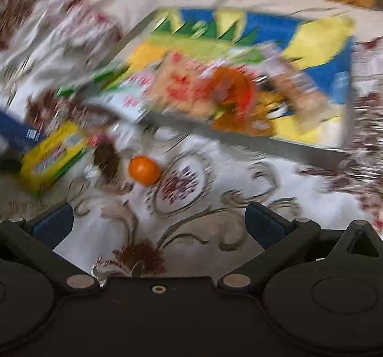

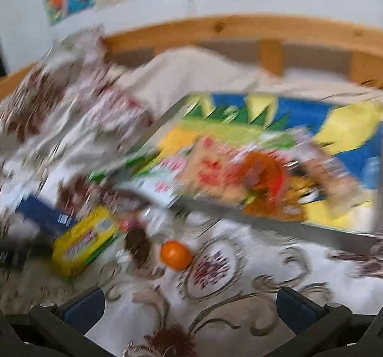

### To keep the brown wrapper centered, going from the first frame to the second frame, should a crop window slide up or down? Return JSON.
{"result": "down"}

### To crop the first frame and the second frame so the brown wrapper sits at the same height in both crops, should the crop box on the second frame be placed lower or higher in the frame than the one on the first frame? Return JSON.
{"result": "lower"}

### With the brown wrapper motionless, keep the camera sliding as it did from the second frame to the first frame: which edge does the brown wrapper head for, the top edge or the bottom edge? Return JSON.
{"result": "the top edge"}

